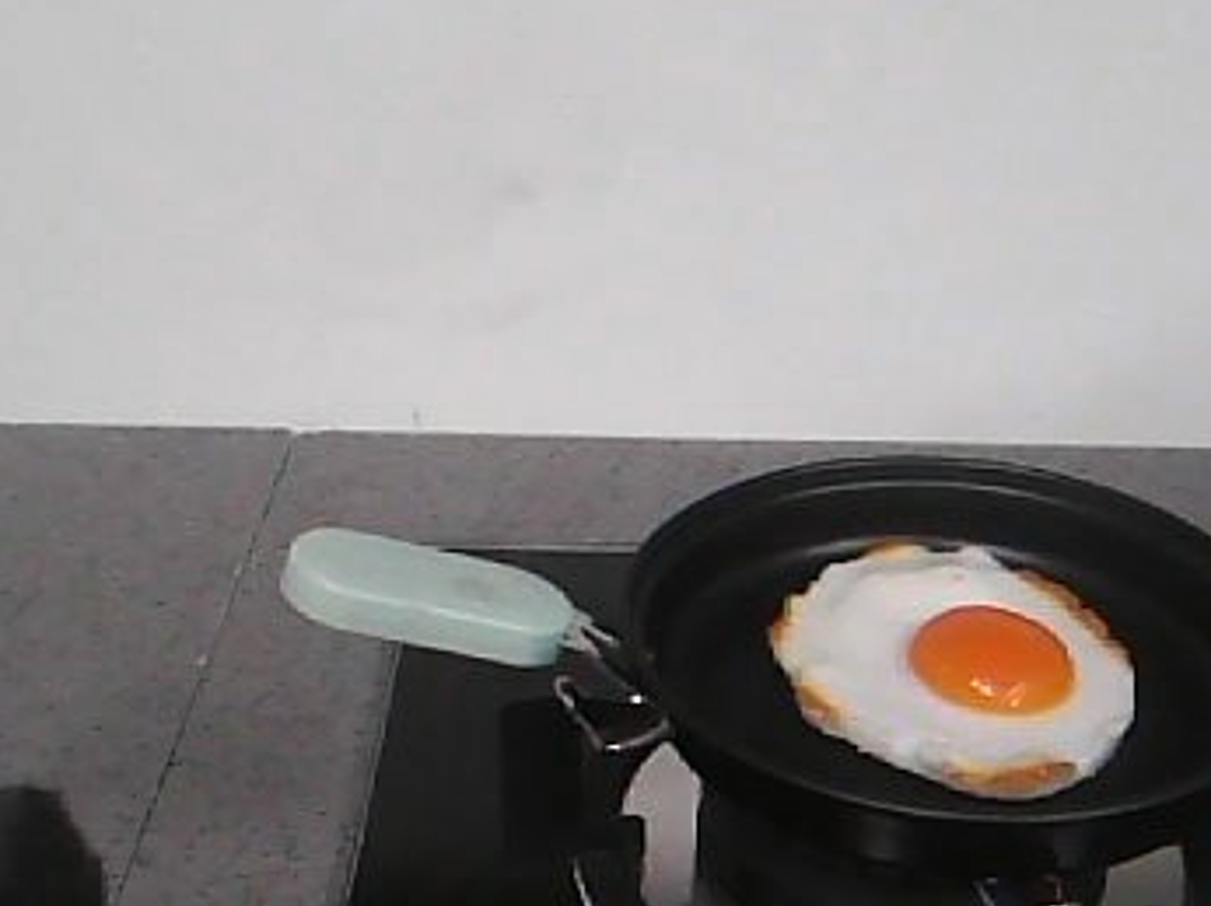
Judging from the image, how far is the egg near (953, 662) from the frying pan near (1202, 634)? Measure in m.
0.073 m

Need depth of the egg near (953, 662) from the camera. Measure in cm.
42.3 cm

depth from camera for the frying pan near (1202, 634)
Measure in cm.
44.8 cm

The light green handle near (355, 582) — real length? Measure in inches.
2.6 in

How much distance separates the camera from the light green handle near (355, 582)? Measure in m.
0.374 m

